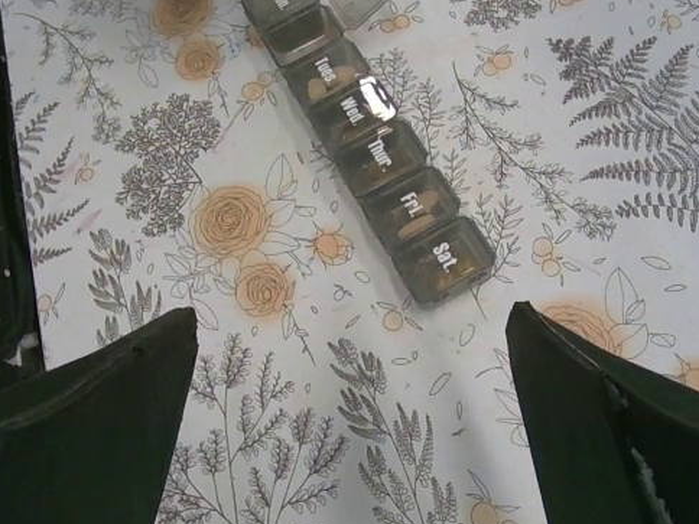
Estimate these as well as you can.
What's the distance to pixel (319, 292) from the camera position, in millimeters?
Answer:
270 millimetres.
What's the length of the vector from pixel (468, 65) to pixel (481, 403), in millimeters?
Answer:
173 millimetres.
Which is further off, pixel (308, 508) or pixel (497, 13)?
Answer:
Pixel (497, 13).
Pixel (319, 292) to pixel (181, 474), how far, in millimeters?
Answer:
101 millimetres.
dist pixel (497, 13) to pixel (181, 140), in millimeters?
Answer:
186 millimetres.
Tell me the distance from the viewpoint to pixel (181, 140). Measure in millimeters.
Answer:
309 millimetres.
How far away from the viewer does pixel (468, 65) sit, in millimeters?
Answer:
297 millimetres.
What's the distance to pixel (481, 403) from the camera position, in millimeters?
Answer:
243 millimetres.
